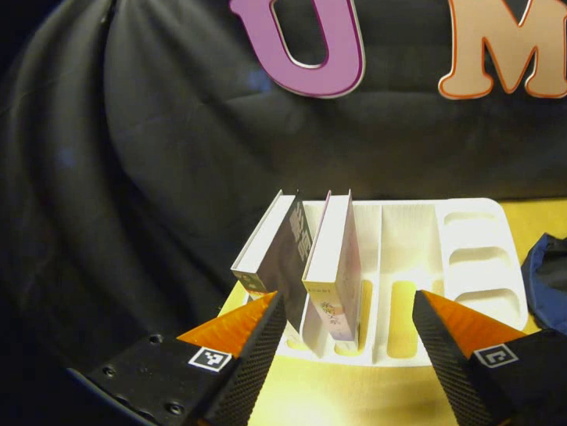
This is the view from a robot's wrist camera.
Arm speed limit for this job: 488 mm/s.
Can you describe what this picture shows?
A gripper with two orange-topped fingers reaches toward a white divided organizer holding two upright book-like items on a yellowish surface, with a dark cloth and large decorative letters behind.
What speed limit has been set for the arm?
The arm's speed limit is 488 mm/s.
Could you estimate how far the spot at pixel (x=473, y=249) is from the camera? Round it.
10 in
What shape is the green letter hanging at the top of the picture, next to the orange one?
The letter beside the orange one is purple rather than green, and it is shaped like a U.
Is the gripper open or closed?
The gripper is open, with a wide gap between its two fingers.
